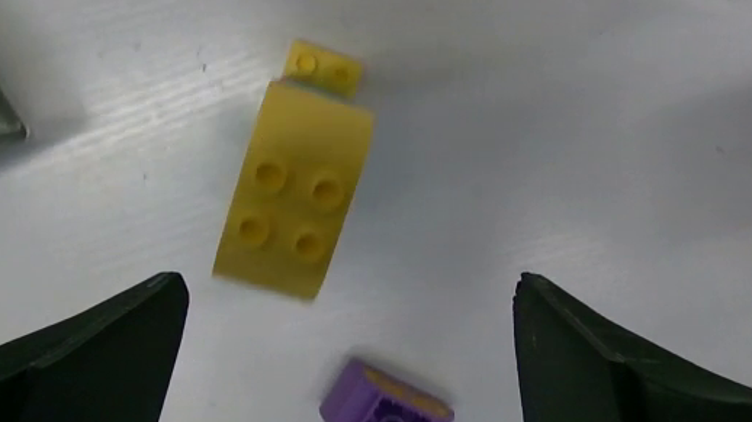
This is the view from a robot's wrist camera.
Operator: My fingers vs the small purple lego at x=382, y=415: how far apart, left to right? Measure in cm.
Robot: Around 1.9 cm right.
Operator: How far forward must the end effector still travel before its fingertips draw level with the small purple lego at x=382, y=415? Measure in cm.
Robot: 2.2 cm from the fingertips.
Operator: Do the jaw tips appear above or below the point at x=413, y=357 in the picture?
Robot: In the picture, the jaw tips are above the point at x=413, y=357.
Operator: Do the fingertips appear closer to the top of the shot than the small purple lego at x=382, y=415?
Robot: Yes.
